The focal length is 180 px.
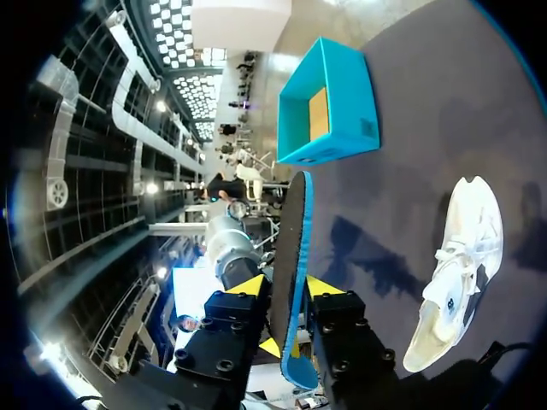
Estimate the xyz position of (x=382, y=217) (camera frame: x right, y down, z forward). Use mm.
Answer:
(220, 17, 366)

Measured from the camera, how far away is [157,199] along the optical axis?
5.720m

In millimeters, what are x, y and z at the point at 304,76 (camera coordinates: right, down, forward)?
(65, -450, 482)

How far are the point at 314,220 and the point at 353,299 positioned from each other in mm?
622

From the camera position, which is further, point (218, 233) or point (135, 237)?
point (135, 237)

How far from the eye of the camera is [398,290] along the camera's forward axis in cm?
30.3

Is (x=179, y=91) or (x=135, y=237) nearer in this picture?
(x=135, y=237)

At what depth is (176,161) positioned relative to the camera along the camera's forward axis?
6383 mm

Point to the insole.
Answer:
[292,248]

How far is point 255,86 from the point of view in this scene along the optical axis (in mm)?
5187

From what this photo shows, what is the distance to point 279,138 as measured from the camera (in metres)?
0.646

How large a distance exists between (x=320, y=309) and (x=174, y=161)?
318.32 inches

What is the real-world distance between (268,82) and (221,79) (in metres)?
2.826

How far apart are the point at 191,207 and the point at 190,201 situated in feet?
1.136

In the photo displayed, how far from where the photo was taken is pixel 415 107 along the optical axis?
0.790ft

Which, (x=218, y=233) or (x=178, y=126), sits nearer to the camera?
(x=218, y=233)

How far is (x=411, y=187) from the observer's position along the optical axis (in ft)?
0.938

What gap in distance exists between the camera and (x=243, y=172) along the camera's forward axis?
9.380ft
